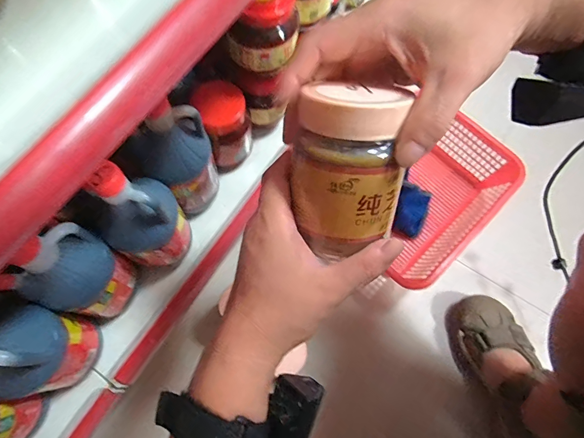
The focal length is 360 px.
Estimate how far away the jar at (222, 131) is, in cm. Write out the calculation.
Edge pixels: (203, 82), (239, 166)
Physical span: about 12.6 cm
Apparent span = sqrt((239 - 203)^2 + (166 - 82)^2) = 91 px
Depth = focal length * physical span / apparent span = 360 * 12.6 / 91 = 49.8 cm
